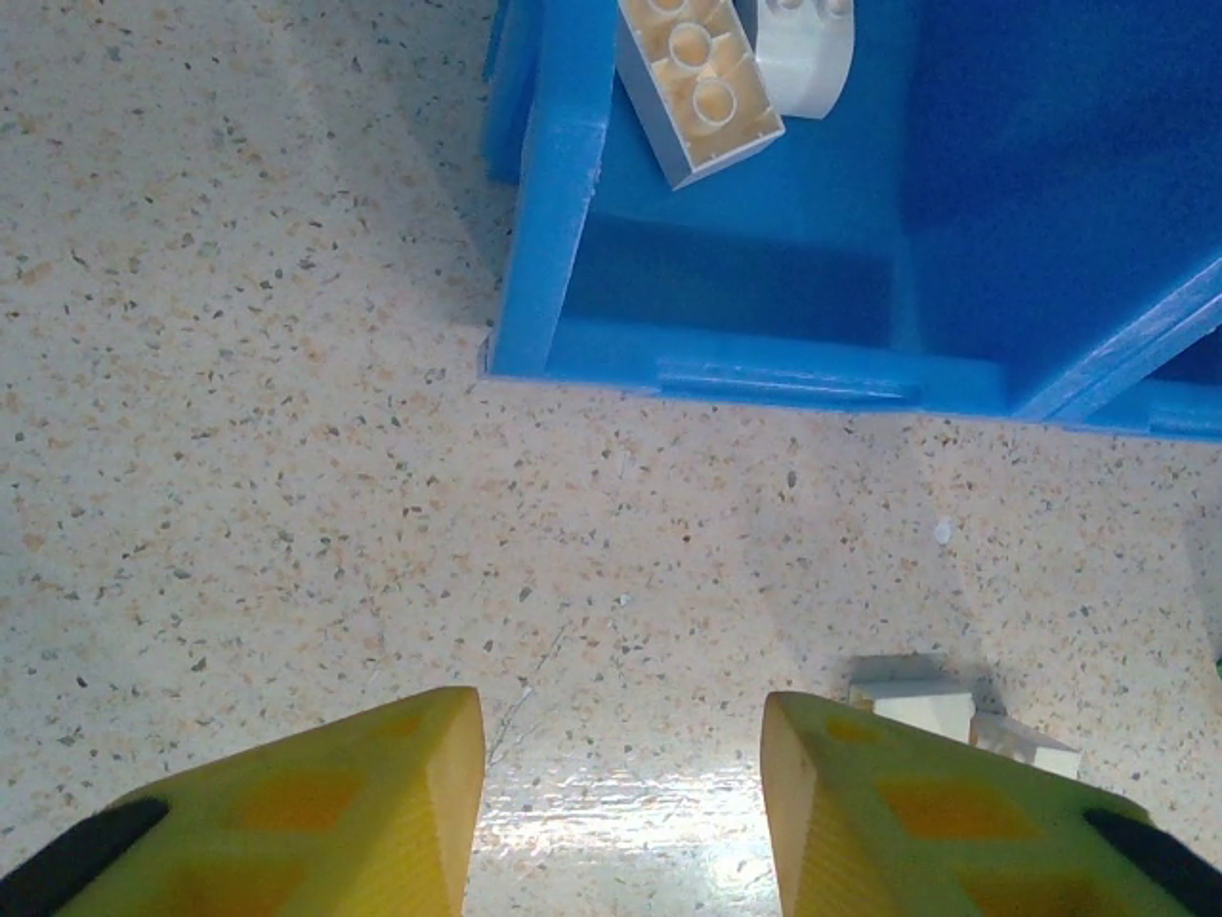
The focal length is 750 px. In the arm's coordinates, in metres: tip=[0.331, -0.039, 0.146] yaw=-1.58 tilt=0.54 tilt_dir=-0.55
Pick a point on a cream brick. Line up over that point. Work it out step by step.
Cream brick: at (695, 86)
Where the gripper would land: (492, 564)
Offset right in the picture ~ 0.054 m
Offset up in the picture ~ 0.137 m
Picture right, in the arm's axes = (cos(yaw), sin(yaw)) = (cos(-1.58), sin(-1.58)) = (-0.009, -1.000)
Picture up, in the arm's axes = (-sin(yaw), cos(yaw)) = (1.000, -0.009)
Move = offset right * picture right + offset up * picture up = 0.054 * (-0.009, -1.000) + 0.137 * (1.000, -0.009) = (0.137, -0.055) m
Target = tip + move = (0.331, -0.039) + (0.137, -0.055) = (0.468, -0.094) m
Length of the move = sqrt(0.137**2 + (-0.055)**2) = 0.148 m
Lined up to begin with (within 0.02 m)? 0.148 >= 0.02, so no
